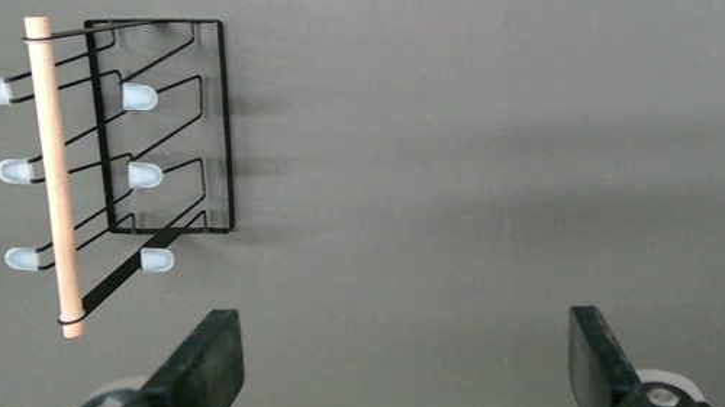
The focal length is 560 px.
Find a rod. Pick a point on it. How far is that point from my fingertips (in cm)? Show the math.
Where the fingertips would meet: at (407, 344), depth ≈ 16.4 cm
Rod: at (36, 25), depth ≈ 38.2 cm
Forward = object depth - fingertip depth = 38.2 - 16.4 = 21.8 cm
Right of the fingertips ≈ -26.8 cm
Down from the fingertips ≈ -13.6 cm
Straight-line distance = √(forward² + right² + down²) = √(21.8² + (-26.8)² + (-13.6)²) = 37.1 cm
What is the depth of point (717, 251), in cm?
62.1
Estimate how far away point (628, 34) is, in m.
0.564
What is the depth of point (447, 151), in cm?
59.0
